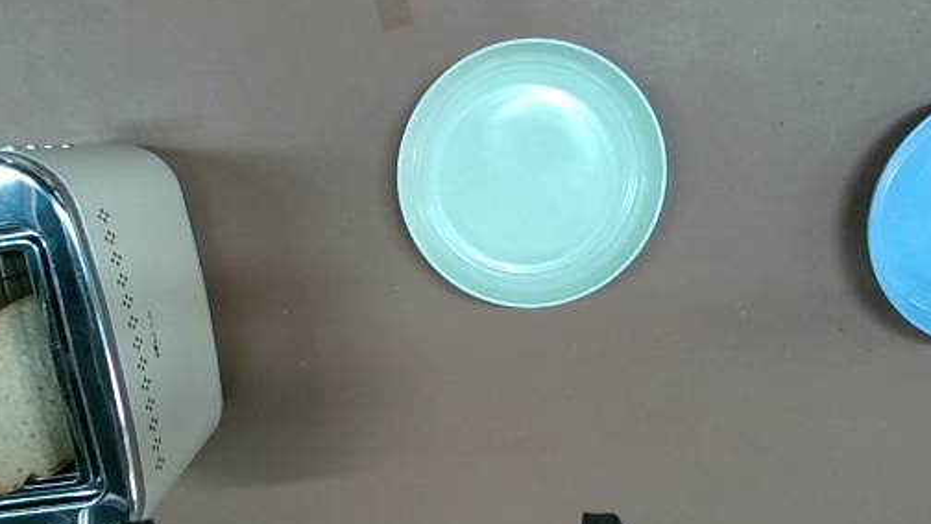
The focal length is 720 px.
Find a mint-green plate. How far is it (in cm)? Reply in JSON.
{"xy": [531, 161], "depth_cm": 54.4}
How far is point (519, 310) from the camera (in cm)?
57.4
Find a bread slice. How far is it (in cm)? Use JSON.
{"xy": [0, 416], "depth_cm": 38.7}
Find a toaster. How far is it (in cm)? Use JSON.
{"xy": [74, 226], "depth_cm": 39.1}
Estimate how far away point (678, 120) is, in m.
0.543
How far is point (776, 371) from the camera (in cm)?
57.6
